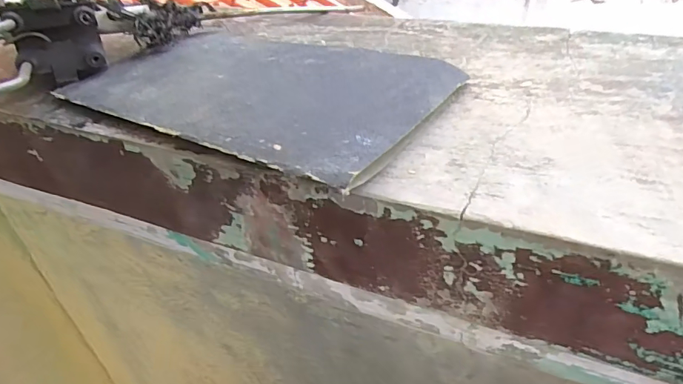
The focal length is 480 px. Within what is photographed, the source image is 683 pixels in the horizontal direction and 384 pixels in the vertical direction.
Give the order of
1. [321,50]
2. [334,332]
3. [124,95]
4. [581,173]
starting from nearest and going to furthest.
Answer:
[581,173]
[124,95]
[321,50]
[334,332]

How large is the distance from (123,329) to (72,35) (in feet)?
1.208

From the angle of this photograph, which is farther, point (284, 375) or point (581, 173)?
point (284, 375)

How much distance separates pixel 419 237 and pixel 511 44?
0.625ft

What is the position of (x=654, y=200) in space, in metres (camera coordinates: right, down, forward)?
(0.126, 0.003, 0.194)

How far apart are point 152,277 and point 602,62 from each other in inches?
16.56

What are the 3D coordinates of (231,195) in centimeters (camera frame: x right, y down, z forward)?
(-5.9, 0.2, 25.9)

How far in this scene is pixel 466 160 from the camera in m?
0.228

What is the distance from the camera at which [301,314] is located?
380 mm

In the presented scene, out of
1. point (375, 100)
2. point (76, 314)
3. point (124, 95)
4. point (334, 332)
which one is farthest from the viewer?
point (76, 314)

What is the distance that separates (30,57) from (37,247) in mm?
340

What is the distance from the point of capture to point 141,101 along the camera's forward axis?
288mm

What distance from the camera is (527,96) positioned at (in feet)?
0.899

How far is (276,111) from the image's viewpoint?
259mm

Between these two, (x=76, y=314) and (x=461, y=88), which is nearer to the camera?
(x=461, y=88)

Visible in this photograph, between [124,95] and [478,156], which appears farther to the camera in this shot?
[124,95]

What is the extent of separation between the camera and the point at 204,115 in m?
0.266

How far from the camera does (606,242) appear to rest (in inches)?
7.03

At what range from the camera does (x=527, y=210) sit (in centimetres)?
19.6

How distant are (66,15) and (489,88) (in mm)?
276

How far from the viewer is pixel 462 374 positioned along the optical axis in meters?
0.331

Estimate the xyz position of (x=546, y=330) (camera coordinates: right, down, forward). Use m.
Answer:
(0.091, 0.061, 0.213)

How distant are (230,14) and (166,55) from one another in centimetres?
7.9
